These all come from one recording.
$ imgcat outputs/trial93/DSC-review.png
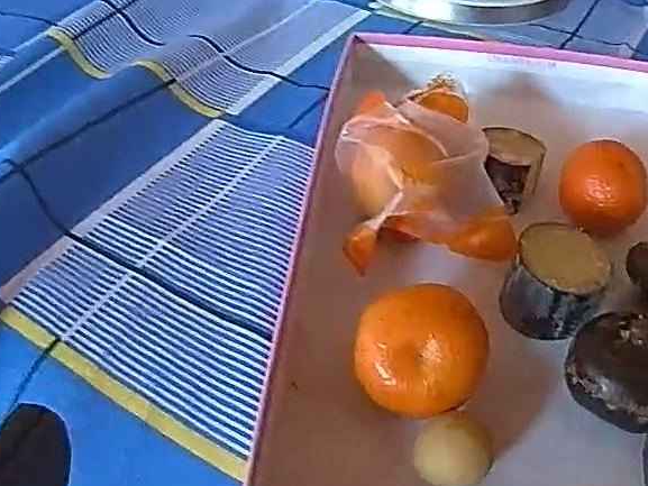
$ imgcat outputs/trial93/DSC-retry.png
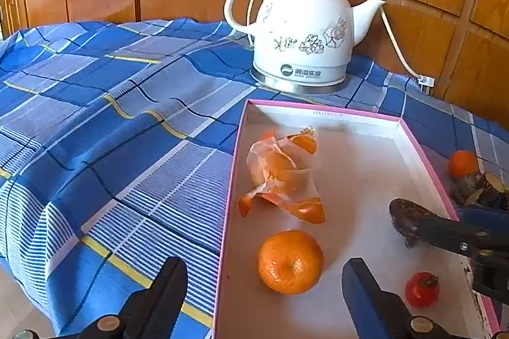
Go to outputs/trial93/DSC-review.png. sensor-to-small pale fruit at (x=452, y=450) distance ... 18.3 centimetres
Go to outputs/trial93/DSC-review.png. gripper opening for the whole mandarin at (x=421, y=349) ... 4.0 centimetres
